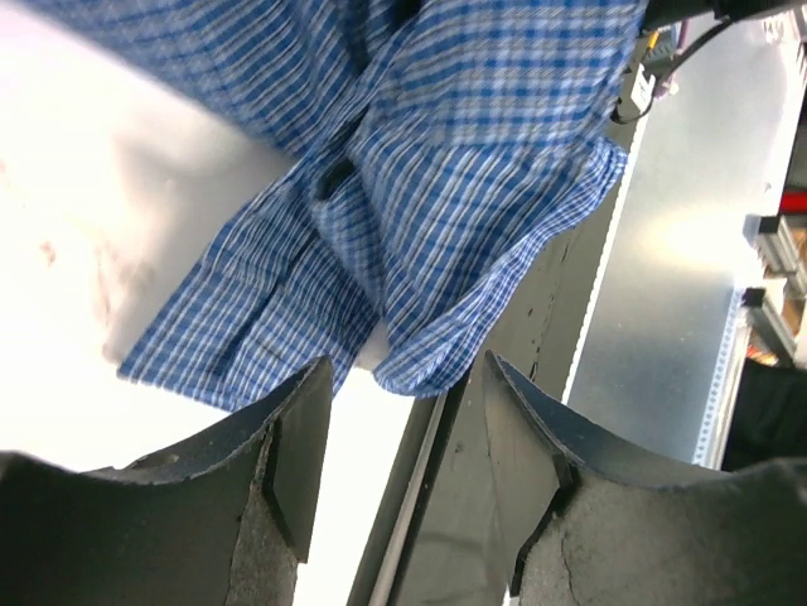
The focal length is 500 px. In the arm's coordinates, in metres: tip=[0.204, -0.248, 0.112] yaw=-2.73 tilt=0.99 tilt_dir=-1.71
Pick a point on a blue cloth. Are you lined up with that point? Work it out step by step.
Blue cloth: pixel (441, 129)
Spot straight below the gripper: (279, 333)
Offset right in the picture ≈ 0.014 m
Offset up in the picture ≈ 0.071 m
Picture right, in the arm's axes = (cos(yaw), sin(yaw)) = (cos(-2.73), sin(-2.73)) = (-0.916, -0.400)
Picture up, in the arm's axes = (-sin(yaw), cos(yaw)) = (0.400, -0.916)
Move = offset right * picture right + offset up * picture up = 0.014 * (-0.916, -0.400) + 0.071 * (0.400, -0.916) = (0.016, -0.071) m
Target = tip + move = (0.204, -0.248) + (0.016, -0.071) = (0.220, -0.319) m
Length of the move = sqrt(0.016^2 + (-0.071)^2) = 0.073 m
Lined up (within 0.02 m)? 0.073 >= 0.02, so no
